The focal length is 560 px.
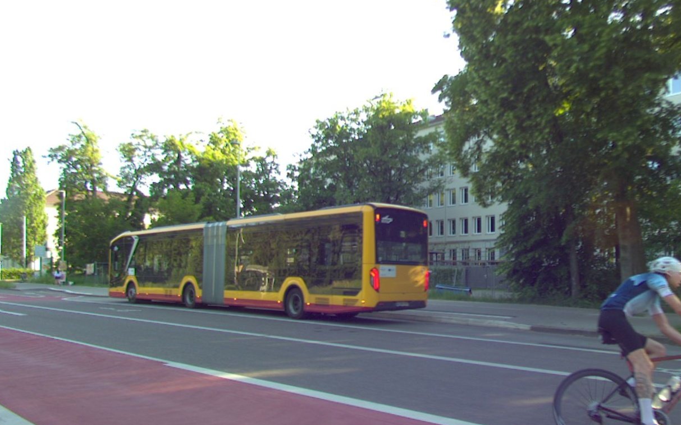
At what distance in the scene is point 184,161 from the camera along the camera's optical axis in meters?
57.4

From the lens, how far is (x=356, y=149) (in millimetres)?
55857

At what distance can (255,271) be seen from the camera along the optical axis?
22580 mm

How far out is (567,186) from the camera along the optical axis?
1593 centimetres

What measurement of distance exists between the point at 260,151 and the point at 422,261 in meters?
65.0

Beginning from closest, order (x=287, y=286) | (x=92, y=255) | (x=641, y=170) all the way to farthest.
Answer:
(x=641, y=170) < (x=287, y=286) < (x=92, y=255)

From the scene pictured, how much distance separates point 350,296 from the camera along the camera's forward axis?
1528 cm

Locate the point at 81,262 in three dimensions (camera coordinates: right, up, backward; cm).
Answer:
(-2796, -543, -6345)

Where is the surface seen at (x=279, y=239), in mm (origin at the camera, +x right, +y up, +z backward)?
(-1919, -842, -17977)

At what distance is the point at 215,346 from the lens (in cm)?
1095

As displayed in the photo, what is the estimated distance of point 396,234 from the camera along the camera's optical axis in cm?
1547

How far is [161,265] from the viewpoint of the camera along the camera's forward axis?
95.9 feet

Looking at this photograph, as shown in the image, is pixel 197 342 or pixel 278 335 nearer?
pixel 197 342

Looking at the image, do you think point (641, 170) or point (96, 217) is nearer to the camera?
point (641, 170)

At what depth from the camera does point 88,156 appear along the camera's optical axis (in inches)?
2456

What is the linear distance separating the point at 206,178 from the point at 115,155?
70.2ft

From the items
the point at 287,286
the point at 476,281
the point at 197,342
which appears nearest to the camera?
the point at 197,342

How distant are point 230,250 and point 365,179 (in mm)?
30643

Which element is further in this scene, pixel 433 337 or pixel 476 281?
pixel 476 281

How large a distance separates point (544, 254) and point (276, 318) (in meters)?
10.1

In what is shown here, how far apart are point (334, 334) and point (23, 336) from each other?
6739mm

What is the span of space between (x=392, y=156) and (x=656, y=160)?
35.1 metres

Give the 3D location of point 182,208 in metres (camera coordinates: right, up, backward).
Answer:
(-10.07, 0.16, -37.09)
